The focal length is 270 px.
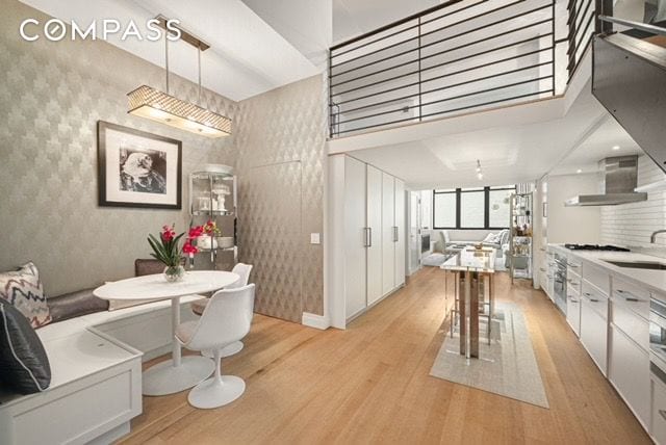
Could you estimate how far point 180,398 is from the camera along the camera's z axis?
2.06 m

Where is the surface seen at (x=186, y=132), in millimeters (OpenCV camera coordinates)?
(-1946, -1198, 3570)

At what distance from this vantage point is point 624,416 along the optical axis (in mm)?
1866

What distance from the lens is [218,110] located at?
12.9 ft

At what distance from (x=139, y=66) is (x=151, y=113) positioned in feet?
4.27

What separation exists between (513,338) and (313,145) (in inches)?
131

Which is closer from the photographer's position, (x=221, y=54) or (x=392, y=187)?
(x=221, y=54)

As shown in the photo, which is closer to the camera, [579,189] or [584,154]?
[584,154]

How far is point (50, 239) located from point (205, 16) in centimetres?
252

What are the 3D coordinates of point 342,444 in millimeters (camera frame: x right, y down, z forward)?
(61, 1364, 1646)

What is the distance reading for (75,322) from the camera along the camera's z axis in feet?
7.45

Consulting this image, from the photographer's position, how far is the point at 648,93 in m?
1.23

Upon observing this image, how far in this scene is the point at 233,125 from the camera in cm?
421

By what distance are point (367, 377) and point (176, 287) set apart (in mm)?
1777

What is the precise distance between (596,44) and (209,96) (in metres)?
4.07

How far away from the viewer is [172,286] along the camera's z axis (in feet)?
7.09

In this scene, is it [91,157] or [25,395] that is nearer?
[25,395]

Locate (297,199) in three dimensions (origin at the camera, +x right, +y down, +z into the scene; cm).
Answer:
(-48, -32, 361)

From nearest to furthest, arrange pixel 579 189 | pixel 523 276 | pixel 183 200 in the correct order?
pixel 183 200 → pixel 579 189 → pixel 523 276

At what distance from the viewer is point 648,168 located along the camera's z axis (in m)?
2.93

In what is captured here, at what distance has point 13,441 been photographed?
133 centimetres

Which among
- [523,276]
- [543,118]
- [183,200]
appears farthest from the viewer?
[523,276]

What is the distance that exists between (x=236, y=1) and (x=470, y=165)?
148 inches
